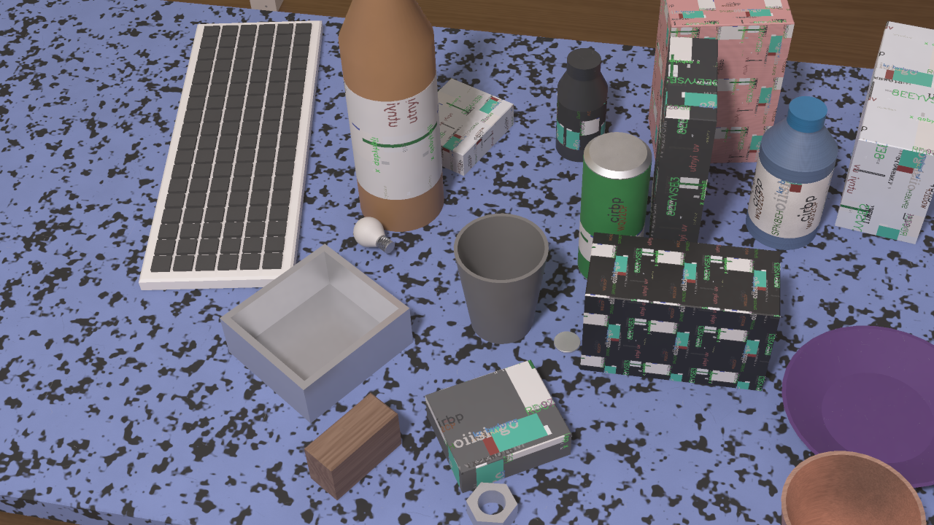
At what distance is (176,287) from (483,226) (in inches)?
10.76

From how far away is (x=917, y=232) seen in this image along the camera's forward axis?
3.436 ft

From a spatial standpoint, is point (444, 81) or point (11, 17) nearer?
point (444, 81)

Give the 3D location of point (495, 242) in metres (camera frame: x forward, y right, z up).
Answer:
(0.990, 0.023, 0.016)

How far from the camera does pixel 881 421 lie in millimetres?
932

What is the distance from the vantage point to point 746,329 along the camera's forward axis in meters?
0.908

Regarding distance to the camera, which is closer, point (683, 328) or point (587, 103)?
point (683, 328)

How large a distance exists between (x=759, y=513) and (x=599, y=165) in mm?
284

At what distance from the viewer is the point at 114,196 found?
1127mm

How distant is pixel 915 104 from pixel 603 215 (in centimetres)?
28.8

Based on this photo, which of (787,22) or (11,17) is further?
(11,17)

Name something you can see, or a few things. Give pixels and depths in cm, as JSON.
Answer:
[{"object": "plate", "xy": [866, 397], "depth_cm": 94.7}, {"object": "box", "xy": [681, 310], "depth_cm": 90.4}]

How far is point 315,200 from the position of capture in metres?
1.116

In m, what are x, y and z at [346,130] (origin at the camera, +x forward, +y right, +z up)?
(1.179, -0.116, 0.127)

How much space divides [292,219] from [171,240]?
0.106 m

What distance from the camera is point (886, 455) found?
2.991ft

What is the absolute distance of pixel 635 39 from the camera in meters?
2.458

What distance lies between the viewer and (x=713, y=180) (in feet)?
3.669
